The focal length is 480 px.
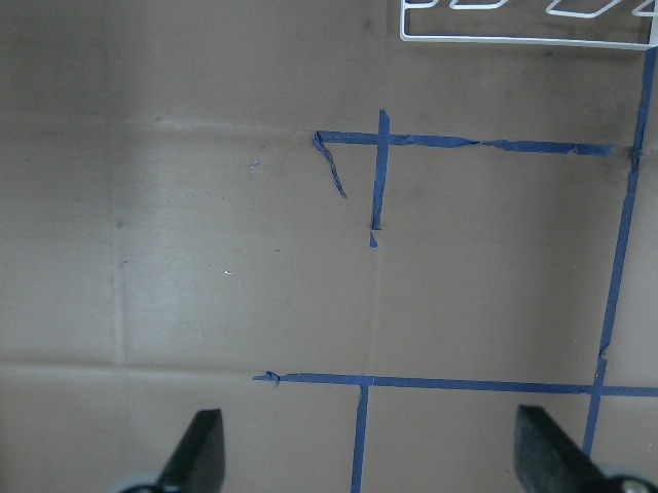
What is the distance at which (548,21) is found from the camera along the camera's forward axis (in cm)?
42.5

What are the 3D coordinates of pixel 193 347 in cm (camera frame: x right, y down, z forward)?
(-13.8, 10.2, 48.1)

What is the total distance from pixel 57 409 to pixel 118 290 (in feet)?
0.487

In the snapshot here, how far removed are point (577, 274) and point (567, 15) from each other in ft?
0.789

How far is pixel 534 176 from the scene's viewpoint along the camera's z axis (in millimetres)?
452

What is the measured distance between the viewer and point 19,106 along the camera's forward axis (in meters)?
0.435

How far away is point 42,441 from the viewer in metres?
0.500

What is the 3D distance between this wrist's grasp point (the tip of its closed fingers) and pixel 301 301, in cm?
31.6

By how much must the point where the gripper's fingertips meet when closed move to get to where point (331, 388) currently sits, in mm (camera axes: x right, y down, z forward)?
(-11, 88, 330)

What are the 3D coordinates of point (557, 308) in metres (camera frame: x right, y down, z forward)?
(0.226, 0.062, 0.477)

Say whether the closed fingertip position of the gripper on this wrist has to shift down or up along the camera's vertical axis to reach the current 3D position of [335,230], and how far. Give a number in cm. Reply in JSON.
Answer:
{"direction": "up", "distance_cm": 7.3}

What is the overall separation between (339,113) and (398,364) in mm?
254

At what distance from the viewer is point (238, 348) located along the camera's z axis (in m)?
0.482

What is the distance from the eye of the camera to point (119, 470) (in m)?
0.507

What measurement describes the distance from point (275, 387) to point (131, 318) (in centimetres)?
16.0

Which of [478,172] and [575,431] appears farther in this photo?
[575,431]

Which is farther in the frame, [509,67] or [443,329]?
[443,329]

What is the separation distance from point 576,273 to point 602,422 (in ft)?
0.550

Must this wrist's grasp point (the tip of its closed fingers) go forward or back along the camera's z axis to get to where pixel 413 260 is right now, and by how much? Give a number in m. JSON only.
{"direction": "forward", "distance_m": 0.306}

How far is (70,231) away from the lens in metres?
0.458

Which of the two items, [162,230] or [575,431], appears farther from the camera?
[575,431]

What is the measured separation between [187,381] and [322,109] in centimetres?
30.2

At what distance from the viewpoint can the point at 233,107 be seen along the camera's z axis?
43.8cm

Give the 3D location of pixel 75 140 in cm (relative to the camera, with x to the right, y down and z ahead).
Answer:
(-23.6, -9.9, 44.2)

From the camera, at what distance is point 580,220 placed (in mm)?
460
